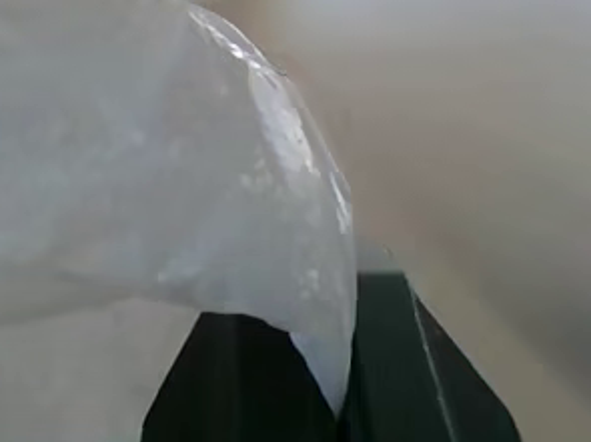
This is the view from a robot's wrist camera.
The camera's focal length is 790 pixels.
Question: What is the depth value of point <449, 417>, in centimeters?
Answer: 6.6 centimeters

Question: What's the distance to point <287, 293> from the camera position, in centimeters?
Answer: 7.3 centimeters

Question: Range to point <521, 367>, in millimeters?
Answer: 222 millimeters

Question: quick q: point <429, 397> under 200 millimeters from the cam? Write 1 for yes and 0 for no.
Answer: 1

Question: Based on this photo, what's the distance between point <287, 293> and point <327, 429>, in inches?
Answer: 0.5 inches

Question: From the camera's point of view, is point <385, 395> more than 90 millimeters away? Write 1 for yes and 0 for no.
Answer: 0

